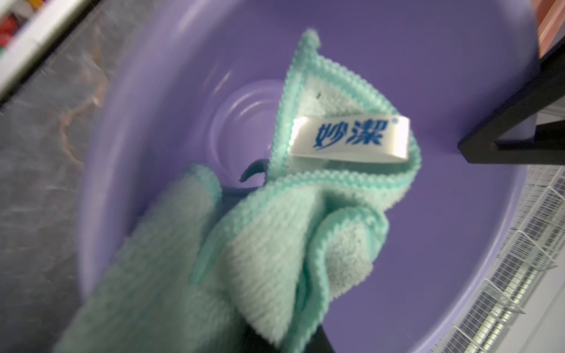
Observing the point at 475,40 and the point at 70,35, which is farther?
the point at 70,35

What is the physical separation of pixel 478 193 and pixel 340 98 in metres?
0.12

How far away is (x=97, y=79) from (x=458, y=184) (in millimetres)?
258

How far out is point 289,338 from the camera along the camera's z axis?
0.06 metres

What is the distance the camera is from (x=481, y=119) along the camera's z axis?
0.327ft

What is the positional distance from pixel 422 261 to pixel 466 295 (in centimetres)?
2.6

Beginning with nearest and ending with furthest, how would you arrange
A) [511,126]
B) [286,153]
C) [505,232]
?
[286,153] → [511,126] → [505,232]

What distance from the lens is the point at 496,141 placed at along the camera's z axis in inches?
3.65

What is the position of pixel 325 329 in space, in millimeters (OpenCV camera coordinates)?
(29, 99, 134)

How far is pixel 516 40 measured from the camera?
7.0 centimetres

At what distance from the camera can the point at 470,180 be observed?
0.399ft

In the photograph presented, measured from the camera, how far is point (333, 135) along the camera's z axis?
0.06 metres

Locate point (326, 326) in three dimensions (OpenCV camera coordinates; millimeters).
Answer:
(30, 98, 135)

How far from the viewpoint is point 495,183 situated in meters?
0.11

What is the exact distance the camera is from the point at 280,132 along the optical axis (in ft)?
0.21

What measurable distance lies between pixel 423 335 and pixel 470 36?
0.15 meters

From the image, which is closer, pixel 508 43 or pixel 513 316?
pixel 508 43
